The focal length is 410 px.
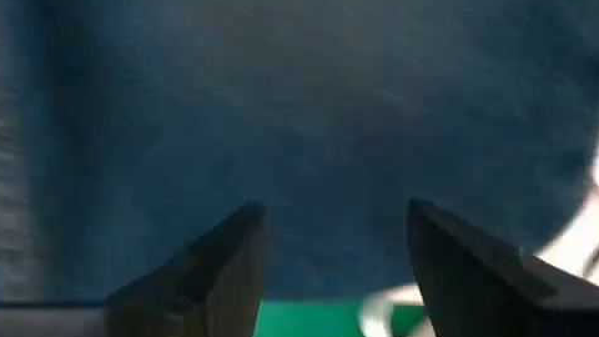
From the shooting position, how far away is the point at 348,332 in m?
0.257

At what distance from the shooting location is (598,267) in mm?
263

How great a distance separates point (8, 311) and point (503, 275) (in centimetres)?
6.7

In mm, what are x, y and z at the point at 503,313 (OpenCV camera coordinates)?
(34, 24, 67)

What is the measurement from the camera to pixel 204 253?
0.235 feet

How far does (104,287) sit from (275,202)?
88 millimetres

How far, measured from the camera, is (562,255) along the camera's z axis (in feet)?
0.821

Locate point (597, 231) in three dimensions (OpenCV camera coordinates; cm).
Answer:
(18.8, 4.0, 25.3)

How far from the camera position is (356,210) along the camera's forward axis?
0.185 metres

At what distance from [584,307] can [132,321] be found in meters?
0.055

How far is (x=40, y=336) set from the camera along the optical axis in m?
0.035

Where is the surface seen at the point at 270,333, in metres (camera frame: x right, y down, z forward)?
(-0.018, 0.099, 0.246)

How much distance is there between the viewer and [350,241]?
7.33 inches

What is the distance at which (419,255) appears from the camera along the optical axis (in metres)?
0.101

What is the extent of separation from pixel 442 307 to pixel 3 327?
0.080 meters

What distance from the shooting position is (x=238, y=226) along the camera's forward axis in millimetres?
85
